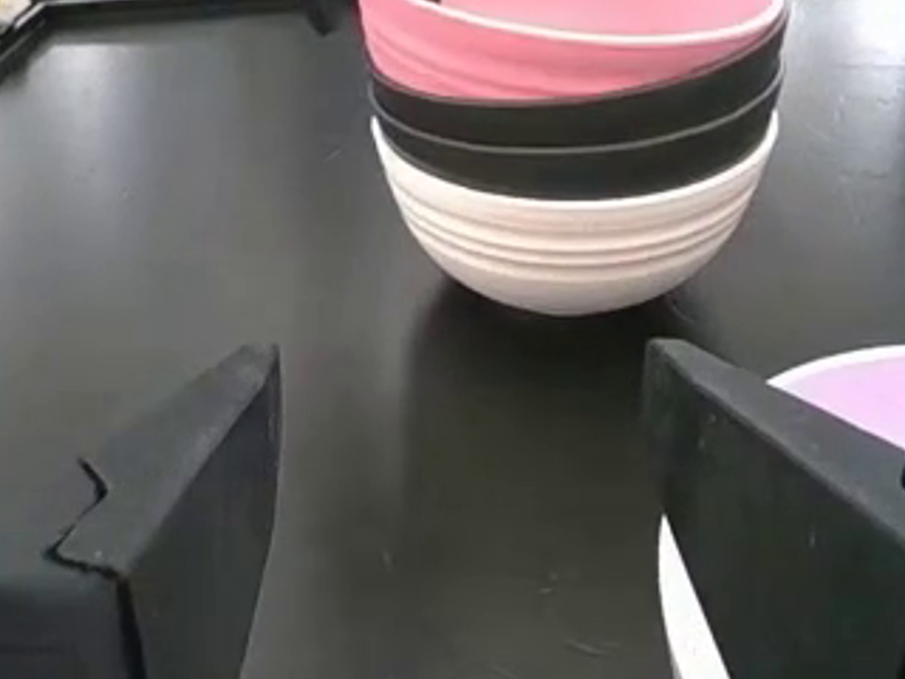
[request] Dragging the pink bowl at (x=598, y=4) to the left in the image: toward the centre or away from the centre?
[reply] toward the centre
[request] Is the left half of the image free of the part of the black top bowl at (x=649, y=165)?
[reply] yes
[request] If the black top bowl at (x=649, y=165) were slid straight up to the top edge of the photo, would it still be in the right half?
[reply] yes
